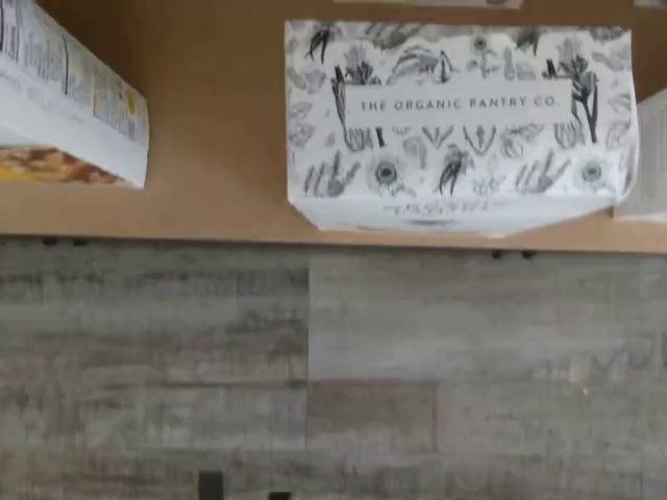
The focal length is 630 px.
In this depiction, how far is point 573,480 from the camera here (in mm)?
466

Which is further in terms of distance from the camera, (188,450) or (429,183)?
(188,450)

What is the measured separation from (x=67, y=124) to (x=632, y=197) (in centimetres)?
30.7

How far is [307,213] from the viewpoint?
273 mm

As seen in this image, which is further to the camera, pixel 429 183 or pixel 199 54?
pixel 199 54

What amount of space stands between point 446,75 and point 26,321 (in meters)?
0.399

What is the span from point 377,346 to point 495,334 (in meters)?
0.089

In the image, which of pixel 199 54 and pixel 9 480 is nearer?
pixel 199 54

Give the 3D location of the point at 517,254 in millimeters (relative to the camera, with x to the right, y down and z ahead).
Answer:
(132, -5, 474)

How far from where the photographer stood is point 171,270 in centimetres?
48.0

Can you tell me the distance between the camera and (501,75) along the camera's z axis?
0.703 ft

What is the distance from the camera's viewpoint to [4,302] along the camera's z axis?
48.3cm

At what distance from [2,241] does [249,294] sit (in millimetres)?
194

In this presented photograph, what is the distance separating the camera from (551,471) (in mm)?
467

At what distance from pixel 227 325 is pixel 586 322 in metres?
0.269

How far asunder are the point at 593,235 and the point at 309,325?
0.210 m

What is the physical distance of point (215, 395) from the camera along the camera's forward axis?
476 mm

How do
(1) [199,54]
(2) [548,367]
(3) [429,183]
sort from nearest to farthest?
(3) [429,183] < (1) [199,54] < (2) [548,367]

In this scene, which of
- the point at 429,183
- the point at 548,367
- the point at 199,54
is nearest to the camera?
the point at 429,183

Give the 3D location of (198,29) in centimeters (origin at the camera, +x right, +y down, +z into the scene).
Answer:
(-9.3, -15.0, 40.8)

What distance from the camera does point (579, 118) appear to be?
21.4 cm

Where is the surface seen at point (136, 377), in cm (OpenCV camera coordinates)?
(-15.6, 8.8, 47.8)

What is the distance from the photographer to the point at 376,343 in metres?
0.474
